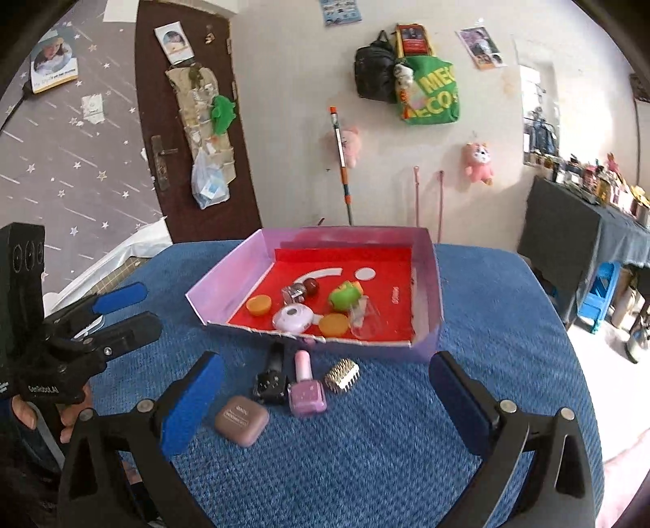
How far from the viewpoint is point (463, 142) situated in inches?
42.33

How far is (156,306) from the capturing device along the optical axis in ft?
1.356

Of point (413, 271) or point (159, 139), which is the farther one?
point (159, 139)

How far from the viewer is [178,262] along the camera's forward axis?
0.577 metres

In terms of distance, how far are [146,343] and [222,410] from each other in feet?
0.435

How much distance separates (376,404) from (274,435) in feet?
0.345

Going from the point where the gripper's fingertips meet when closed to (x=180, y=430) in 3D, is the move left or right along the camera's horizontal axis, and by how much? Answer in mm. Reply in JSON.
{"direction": "left", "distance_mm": 51}

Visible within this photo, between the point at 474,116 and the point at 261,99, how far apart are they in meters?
1.263

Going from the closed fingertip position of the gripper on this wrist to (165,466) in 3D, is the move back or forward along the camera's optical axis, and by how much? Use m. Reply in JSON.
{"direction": "back", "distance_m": 0.089}

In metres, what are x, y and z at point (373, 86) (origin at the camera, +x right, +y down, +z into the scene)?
(0.238, -0.964, 0.930)

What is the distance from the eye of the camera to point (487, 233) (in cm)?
131.8

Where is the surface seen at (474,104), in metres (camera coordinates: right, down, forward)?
(0.818, -0.978, 0.921)

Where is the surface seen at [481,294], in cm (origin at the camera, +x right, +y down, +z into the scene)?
(23.9, 1.9, 32.9)

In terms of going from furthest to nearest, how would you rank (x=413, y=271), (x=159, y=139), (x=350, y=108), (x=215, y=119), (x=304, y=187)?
(x=304, y=187) → (x=350, y=108) → (x=215, y=119) → (x=159, y=139) → (x=413, y=271)

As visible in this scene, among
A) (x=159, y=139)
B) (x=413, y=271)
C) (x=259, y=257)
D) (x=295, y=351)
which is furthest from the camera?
(x=159, y=139)

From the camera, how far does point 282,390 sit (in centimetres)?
22.9

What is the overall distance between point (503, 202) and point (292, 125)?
54.05 inches

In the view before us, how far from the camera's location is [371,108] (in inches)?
43.96

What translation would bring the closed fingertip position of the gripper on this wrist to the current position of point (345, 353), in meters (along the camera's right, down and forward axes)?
(0.021, 0.043, 0.140)

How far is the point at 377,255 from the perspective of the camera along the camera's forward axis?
1.388 feet

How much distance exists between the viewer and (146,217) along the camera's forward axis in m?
0.758

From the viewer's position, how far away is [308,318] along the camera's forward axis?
0.315m

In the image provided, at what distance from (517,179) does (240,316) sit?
1612 mm

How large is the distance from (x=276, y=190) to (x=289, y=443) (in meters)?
1.597

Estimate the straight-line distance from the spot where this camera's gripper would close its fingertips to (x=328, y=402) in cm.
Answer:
13.3

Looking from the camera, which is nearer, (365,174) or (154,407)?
(154,407)

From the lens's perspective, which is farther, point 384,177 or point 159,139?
point 384,177
